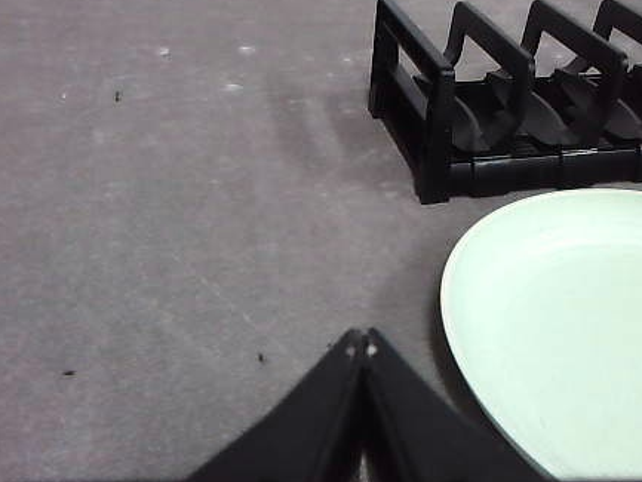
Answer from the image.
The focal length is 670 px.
Input: You're trying to reach the green plate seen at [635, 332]. Move left or right?
a. right b. left
Output: a
Input: I need the approach-axis distance from the fingertips to the green plate.
a. 141 mm b. 77 mm
Output: a
